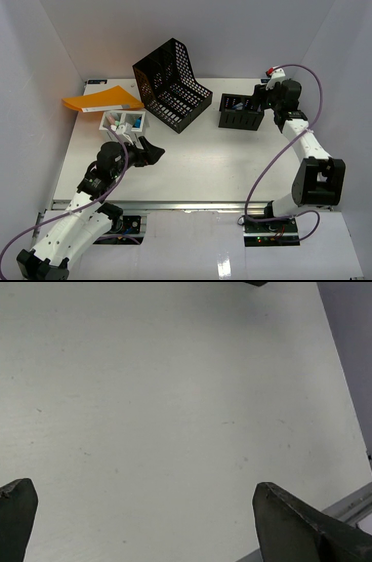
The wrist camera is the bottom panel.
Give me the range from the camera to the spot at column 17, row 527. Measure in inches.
~5.1 inches.

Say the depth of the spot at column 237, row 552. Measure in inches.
~18.0 inches.

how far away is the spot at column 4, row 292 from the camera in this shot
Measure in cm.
~34.0 centimeters.

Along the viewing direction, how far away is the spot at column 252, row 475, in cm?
~50.7 centimeters.

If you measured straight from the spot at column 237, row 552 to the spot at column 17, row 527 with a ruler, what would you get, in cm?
~36.6 centimeters.

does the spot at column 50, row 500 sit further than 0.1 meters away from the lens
Yes.

